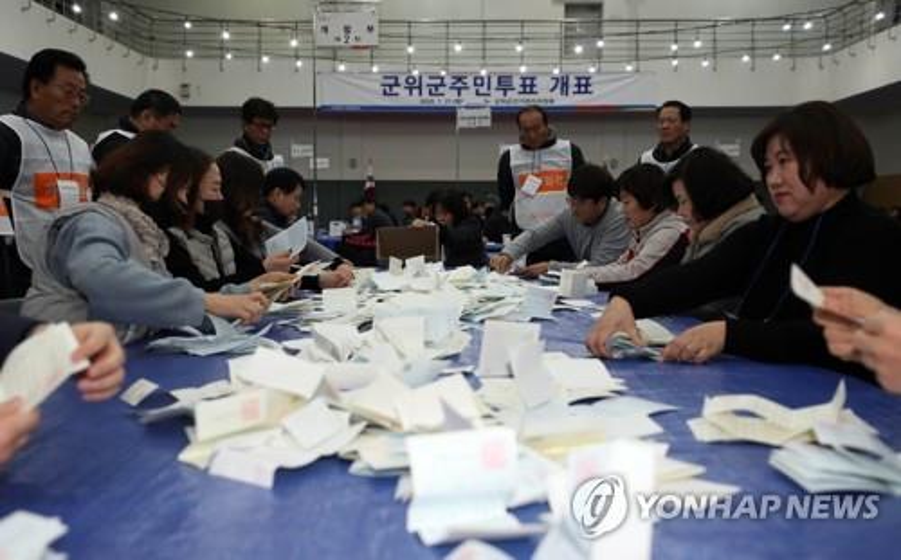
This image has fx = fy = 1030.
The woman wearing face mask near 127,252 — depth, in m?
Maybe 3.175 metres.
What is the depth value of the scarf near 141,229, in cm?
Maybe 332.0 centimetres.
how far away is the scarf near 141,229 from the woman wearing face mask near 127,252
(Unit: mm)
Estimated: 165 millimetres.
